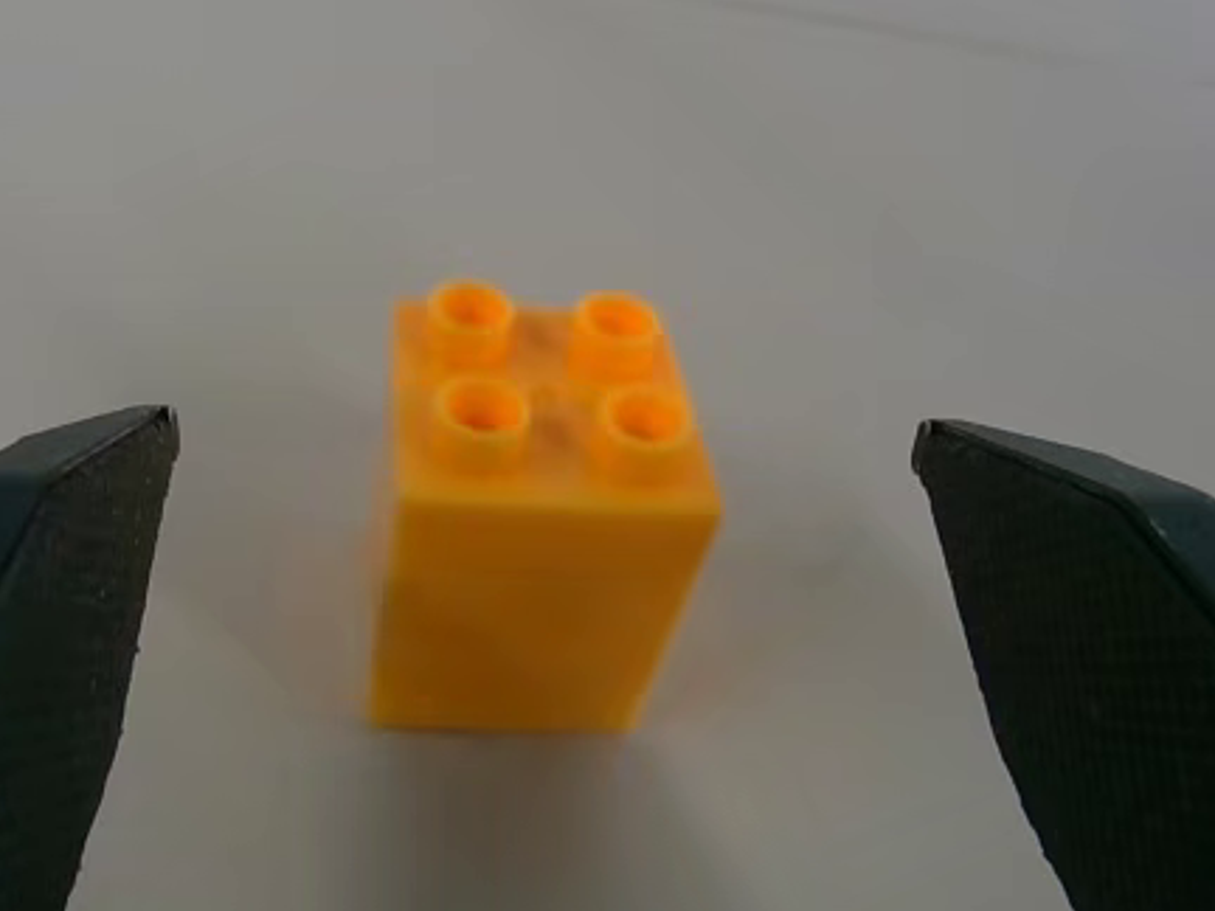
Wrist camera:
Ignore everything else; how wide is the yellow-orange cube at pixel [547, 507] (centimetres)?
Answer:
3.1 centimetres.
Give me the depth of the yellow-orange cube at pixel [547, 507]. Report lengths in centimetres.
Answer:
10.4 centimetres.
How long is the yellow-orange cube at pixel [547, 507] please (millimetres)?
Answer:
48 millimetres.
